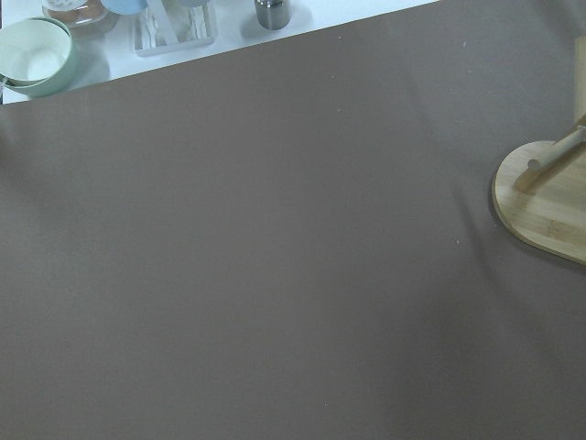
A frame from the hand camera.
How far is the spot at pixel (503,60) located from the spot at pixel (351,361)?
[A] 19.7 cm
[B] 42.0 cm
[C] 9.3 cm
[B]

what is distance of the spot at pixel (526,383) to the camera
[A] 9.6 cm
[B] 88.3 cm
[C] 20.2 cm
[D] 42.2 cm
[D]

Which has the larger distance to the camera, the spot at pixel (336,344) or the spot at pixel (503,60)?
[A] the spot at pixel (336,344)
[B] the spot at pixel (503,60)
[B]

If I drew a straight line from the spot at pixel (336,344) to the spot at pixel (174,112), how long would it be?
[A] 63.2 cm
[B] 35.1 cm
[B]

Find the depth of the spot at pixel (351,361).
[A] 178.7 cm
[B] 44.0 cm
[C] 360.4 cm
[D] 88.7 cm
[B]

